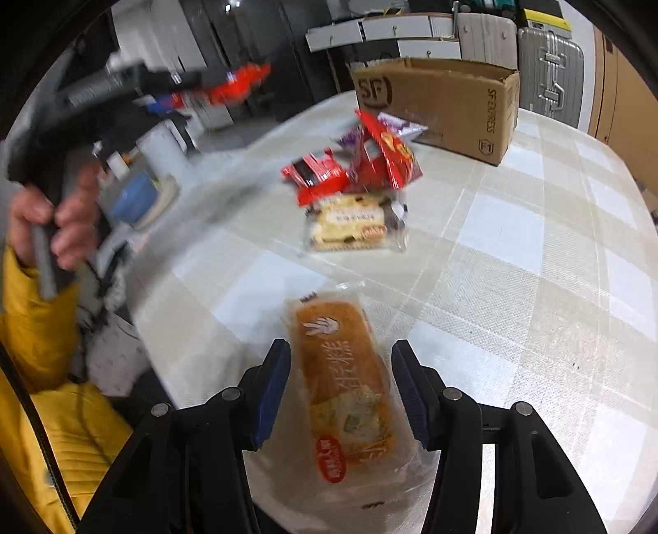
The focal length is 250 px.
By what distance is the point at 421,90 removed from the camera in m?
0.23

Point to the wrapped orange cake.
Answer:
(344, 386)

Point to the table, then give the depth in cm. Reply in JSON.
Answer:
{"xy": [535, 255], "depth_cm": 17.4}

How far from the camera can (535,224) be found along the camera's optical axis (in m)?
0.19

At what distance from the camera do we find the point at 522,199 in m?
0.21

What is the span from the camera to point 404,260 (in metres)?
0.20

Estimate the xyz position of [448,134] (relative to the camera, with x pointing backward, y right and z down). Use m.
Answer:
(-0.261, 0.138, -0.193)

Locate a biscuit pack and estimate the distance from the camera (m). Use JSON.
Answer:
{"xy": [350, 224], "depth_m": 0.213}

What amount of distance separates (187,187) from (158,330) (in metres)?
0.68

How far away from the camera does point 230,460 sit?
0.152 ft

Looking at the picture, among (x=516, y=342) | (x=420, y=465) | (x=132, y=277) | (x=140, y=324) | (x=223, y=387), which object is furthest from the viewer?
(x=132, y=277)

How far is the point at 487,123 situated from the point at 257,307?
1.041 feet

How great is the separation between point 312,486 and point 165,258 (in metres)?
0.34

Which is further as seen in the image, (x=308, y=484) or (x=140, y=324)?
(x=140, y=324)

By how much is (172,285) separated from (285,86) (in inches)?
88.80

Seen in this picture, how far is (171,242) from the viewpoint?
317 mm

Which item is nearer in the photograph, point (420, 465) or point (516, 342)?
point (420, 465)

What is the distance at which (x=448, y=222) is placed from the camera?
0.21 m

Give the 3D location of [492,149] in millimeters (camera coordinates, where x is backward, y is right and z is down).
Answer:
(-233, 184, -164)

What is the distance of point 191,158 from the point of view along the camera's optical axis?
92.9 centimetres
